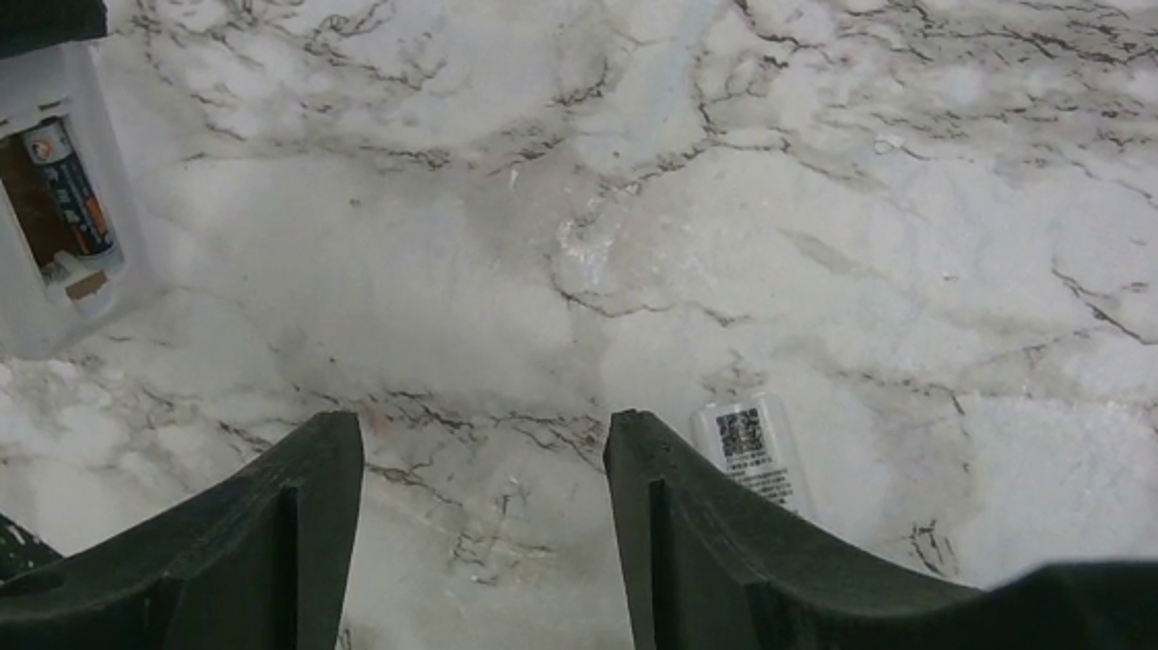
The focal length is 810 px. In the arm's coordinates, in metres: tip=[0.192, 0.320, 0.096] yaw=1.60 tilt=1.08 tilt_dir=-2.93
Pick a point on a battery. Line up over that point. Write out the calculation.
Battery: at (50, 151)
Going straight down, the gripper lands at: (590, 444)
Error right in the picture: about -0.122 m
Error up in the picture: about 0.075 m
Picture right, in the arm's axes = (cos(yaw), sin(yaw)) = (cos(1.60), sin(1.60)) = (-0.029, 1.000)
Picture up, in the arm's axes = (-sin(yaw), cos(yaw)) = (-1.000, -0.029)
Move = error right * picture right + error up * picture up = -0.122 * (-0.029, 1.000) + 0.075 * (-1.000, -0.029) = (-0.071, -0.124) m
Target = tip + move = (0.192, 0.320) + (-0.071, -0.124) = (0.121, 0.196) m
Length of the move = sqrt((-0.071)^2 + (-0.124)^2) = 0.143 m
Lined up before the move (within 0.02 m)? 0.143 >= 0.02, so no
